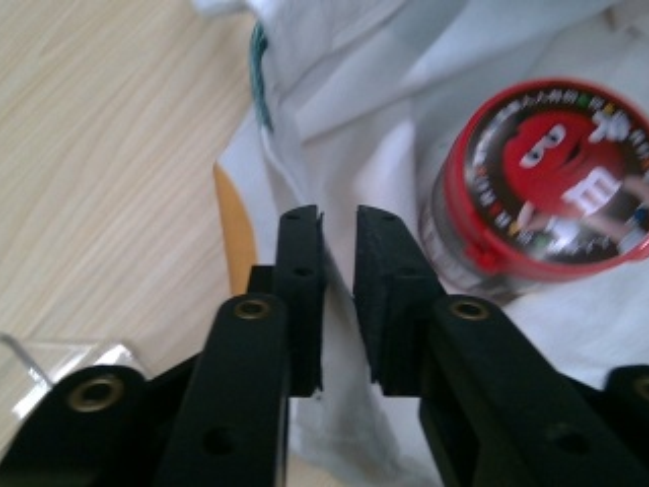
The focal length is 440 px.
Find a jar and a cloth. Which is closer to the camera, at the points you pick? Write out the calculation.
Jar: at (554, 183), depth ~ 13.2 cm
Cloth: at (386, 104), depth ~ 18.8 cm
Comparison: 13.2 < 18.8
Closer to the camera: jar
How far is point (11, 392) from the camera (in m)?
0.214
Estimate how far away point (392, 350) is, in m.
0.077
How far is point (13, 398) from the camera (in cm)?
21.3
